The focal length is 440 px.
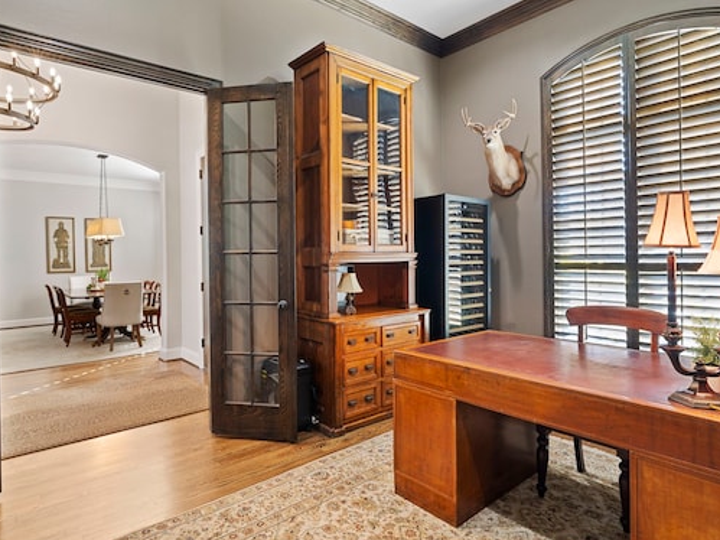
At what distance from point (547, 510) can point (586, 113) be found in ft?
9.27

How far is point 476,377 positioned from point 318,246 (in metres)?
1.67

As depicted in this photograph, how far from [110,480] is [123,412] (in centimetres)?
118

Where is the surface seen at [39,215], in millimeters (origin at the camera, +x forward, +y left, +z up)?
(8555, 6207, 1056)

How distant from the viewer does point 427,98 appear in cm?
443

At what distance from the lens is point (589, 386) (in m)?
1.67

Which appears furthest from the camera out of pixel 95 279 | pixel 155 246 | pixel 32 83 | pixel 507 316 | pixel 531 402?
pixel 155 246

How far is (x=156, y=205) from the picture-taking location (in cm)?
1018

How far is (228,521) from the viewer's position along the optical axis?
2106 millimetres

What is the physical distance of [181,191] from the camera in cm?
536

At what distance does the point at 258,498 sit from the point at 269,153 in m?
2.14

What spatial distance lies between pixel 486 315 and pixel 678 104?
6.87ft

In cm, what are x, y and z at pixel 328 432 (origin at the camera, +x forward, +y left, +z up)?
(313, 22, -113)

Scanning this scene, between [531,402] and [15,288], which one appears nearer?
[531,402]

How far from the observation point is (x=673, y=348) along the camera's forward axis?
5.02ft

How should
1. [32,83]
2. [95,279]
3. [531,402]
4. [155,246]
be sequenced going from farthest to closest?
[155,246]
[95,279]
[32,83]
[531,402]

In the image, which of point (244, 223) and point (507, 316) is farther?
point (507, 316)

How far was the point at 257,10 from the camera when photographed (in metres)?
3.23

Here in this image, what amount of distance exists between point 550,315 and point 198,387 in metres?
3.28

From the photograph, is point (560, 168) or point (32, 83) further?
point (32, 83)

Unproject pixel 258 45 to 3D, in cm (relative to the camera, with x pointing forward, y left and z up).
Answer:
(327, 75, 167)

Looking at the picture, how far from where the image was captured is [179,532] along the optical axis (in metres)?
2.04

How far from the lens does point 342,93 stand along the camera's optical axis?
10.5ft
